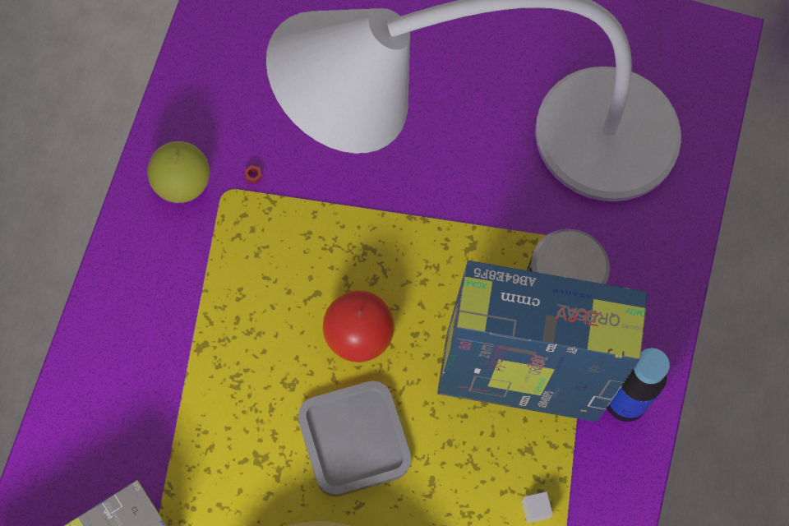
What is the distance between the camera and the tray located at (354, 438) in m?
1.48 m

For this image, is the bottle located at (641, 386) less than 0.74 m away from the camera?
No

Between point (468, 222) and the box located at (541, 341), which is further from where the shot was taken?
Point (468, 222)

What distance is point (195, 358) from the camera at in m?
1.50 m

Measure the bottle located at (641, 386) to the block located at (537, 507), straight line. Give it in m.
0.15 m

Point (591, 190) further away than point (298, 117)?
Yes

